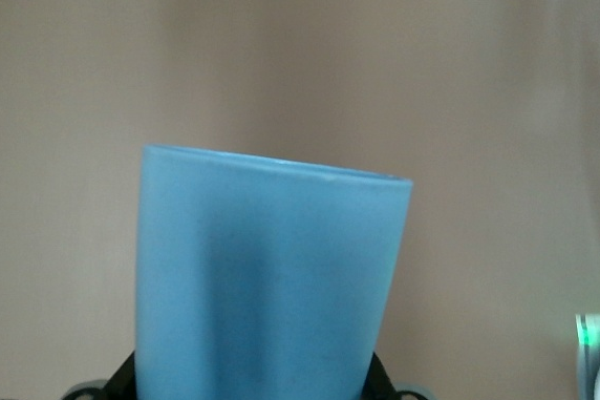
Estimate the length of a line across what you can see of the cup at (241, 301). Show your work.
True size ≈ 6.2 cm
Endpoints: (136, 293), (383, 312)
Apparent size = sqrt((383 - 136)^2 + (312 - 293)^2) = 248 px
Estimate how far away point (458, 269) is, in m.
0.52
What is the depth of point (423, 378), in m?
0.50
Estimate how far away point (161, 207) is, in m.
0.09
